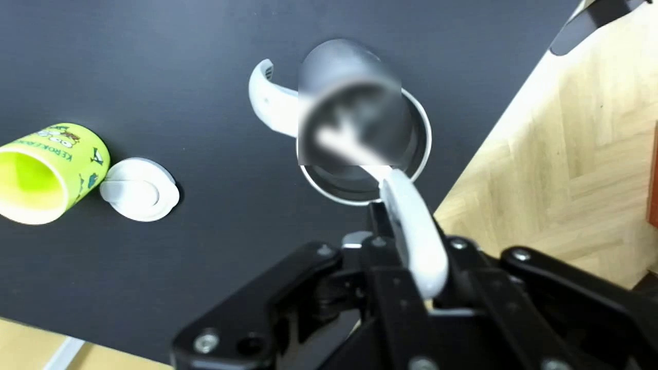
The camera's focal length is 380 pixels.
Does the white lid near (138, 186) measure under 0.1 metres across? Yes.
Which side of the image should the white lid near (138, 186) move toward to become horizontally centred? Right.
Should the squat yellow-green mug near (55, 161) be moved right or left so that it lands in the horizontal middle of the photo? Right.
